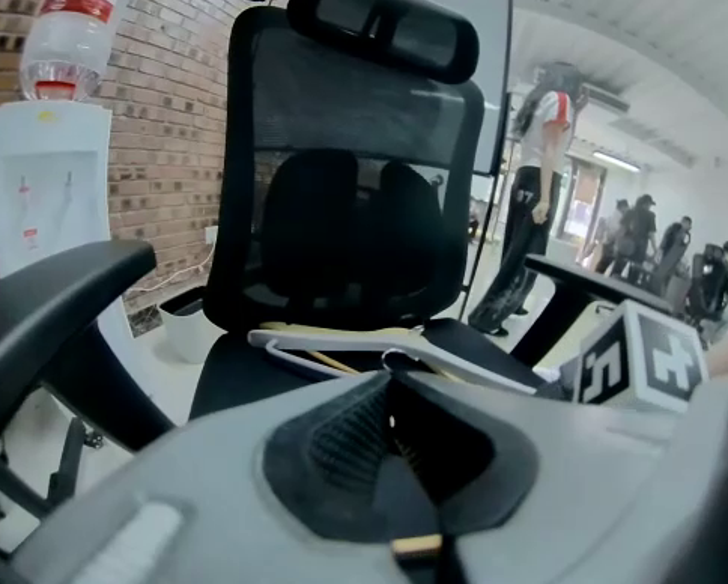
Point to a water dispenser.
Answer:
(47, 182)

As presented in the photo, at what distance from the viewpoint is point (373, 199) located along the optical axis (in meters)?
0.349

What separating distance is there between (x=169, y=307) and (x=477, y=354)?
0.973 meters

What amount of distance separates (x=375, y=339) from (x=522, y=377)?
0.243 m

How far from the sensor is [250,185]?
0.277 metres

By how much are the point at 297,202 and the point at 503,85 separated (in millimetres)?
789

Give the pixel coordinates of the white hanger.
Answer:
[342, 348]

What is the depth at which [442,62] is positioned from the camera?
0.275 metres

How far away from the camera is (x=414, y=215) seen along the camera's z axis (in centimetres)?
38.4

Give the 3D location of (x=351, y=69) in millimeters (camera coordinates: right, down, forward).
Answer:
(-27, -349, 261)

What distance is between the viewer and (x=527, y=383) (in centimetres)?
28.9

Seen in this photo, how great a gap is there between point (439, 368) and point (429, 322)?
14.5 centimetres

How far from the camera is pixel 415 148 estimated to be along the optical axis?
0.342 m

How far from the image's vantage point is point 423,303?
463 millimetres

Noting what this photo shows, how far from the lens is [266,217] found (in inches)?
11.90

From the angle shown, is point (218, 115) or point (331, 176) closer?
point (331, 176)

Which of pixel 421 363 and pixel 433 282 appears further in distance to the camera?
pixel 433 282

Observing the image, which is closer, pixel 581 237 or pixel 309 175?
pixel 309 175

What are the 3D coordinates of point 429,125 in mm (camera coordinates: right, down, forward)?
(116, -299, 334)
